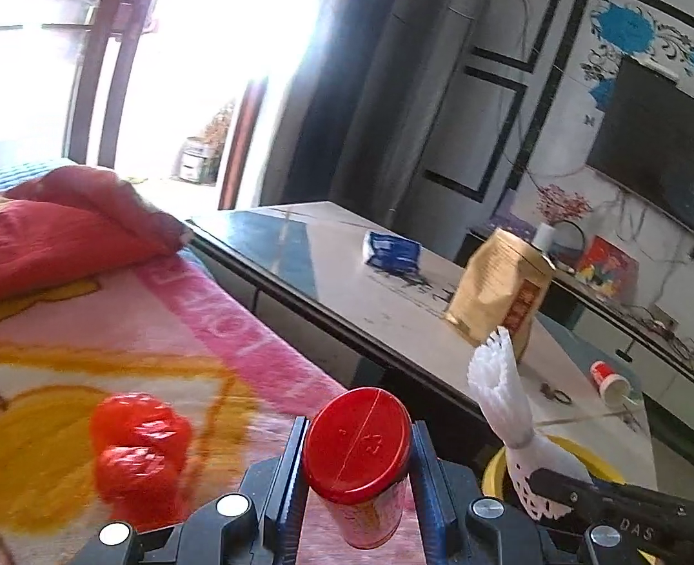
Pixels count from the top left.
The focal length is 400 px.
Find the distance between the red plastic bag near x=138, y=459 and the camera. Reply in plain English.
The camera is separated from the red plastic bag near x=138, y=459 by 0.179m.

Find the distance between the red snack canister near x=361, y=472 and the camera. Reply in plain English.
The camera is separated from the red snack canister near x=361, y=472 by 0.090m.

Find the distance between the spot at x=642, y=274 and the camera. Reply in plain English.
The camera is separated from the spot at x=642, y=274 by 1.798m.

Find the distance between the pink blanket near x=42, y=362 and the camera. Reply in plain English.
The camera is separated from the pink blanket near x=42, y=362 by 0.264m.

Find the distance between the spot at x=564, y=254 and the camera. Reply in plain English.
The camera is separated from the spot at x=564, y=254 by 2.032m.

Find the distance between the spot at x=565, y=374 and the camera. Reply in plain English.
The camera is separated from the spot at x=565, y=374 by 0.860m.

